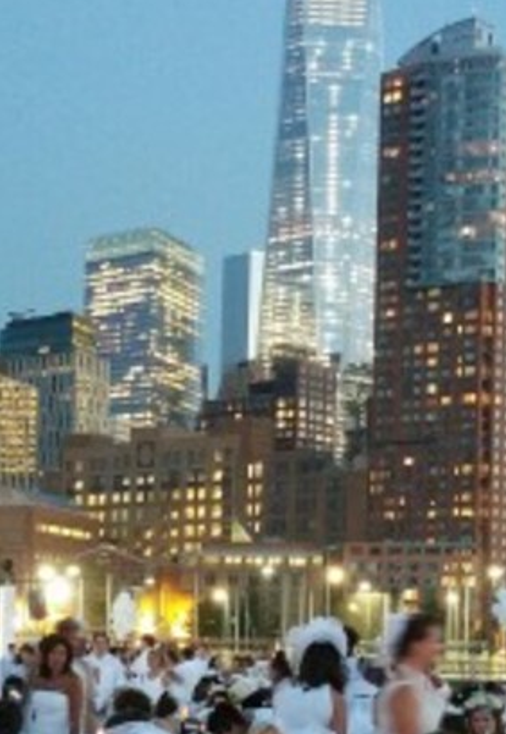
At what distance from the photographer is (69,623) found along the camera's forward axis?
16.6 meters

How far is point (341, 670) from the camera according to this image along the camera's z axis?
11467 millimetres

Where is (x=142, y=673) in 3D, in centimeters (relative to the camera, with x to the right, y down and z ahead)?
(-126, 352, 2203)

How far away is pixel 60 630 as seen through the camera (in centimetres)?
1463

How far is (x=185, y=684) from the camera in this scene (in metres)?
21.2

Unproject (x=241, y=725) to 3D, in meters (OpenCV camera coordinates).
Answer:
(-0.08, 2.41, 12.84)

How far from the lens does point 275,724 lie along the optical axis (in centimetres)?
1057

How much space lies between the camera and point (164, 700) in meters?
12.8

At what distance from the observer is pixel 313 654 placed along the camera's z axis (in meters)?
11.2

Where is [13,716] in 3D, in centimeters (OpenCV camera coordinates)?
(-132, 194, 1066)

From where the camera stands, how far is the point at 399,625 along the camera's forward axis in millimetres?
9447

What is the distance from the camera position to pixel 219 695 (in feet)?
57.2
